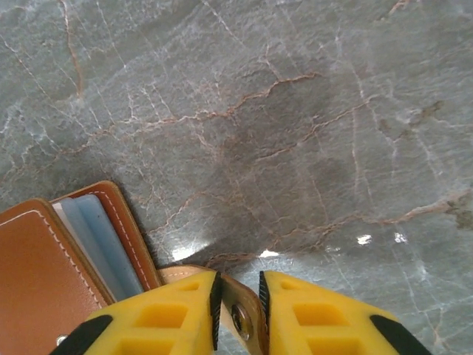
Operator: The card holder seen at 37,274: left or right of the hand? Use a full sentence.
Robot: Compared with the jaws, the card holder seen at 37,274 is off to the left.
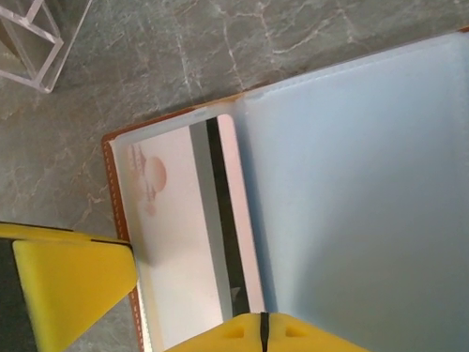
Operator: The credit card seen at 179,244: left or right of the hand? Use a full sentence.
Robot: Compared with the jaws, the credit card seen at 179,244 is off to the left.
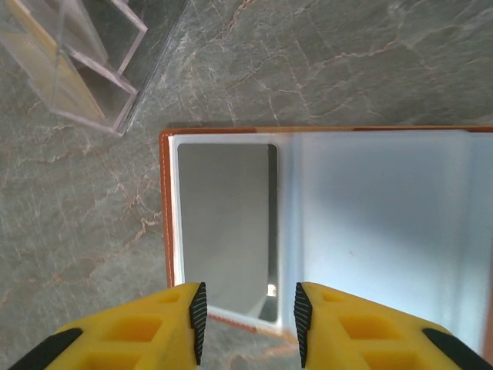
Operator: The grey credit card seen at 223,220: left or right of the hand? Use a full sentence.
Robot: Compared with the jaws, the grey credit card seen at 223,220 is off to the left.
